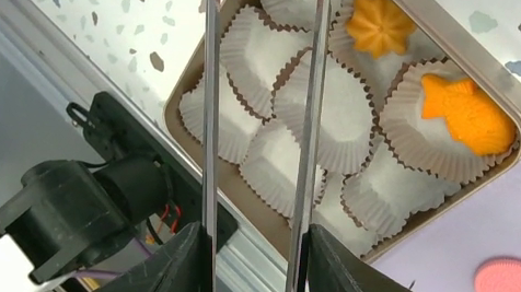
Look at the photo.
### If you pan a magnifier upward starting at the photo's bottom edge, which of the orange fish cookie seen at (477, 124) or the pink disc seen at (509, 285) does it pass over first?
The pink disc.

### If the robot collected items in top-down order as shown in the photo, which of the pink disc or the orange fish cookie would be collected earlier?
The orange fish cookie.

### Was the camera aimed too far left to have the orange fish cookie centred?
Yes.

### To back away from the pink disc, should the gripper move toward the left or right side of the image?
Left.

